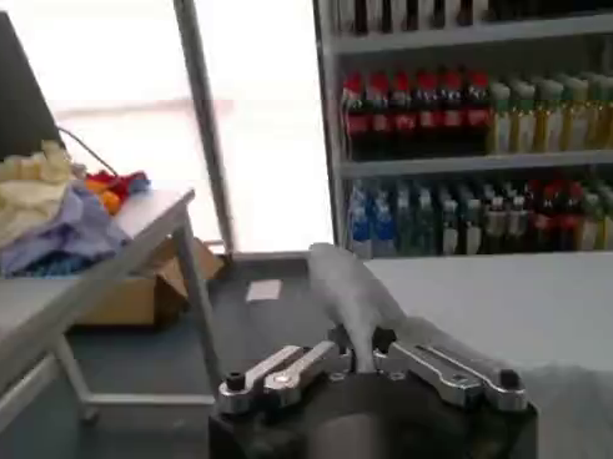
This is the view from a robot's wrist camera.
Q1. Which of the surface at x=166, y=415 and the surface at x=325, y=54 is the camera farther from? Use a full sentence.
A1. Between the surface at x=166, y=415 and the surface at x=325, y=54, the more distant from the lens is the surface at x=166, y=415.

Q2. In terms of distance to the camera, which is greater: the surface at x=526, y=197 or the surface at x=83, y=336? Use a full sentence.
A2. Given the surface at x=526, y=197 and the surface at x=83, y=336, the farther one from the lens is the surface at x=83, y=336.

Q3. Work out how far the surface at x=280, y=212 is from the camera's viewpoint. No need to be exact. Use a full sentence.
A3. The distance from the camera to the surface at x=280, y=212 comes out to 212 centimetres.

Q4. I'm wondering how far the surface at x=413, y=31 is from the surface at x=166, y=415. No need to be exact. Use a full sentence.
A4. The distance separating the surface at x=166, y=415 and the surface at x=413, y=31 is roughly 141 centimetres.

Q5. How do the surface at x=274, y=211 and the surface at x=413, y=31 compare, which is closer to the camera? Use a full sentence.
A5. Comparing the surface at x=274, y=211 with the surface at x=413, y=31, the nearer to the camera is the surface at x=413, y=31.

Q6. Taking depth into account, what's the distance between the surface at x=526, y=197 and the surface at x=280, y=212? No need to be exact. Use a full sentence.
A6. As the crow flies, the surface at x=526, y=197 to the surface at x=280, y=212 is 119 centimetres.

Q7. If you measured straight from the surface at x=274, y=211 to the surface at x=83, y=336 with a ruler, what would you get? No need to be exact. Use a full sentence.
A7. In the real scene, the surface at x=274, y=211 and the surface at x=83, y=336 are separated by 102 centimetres, point to point.

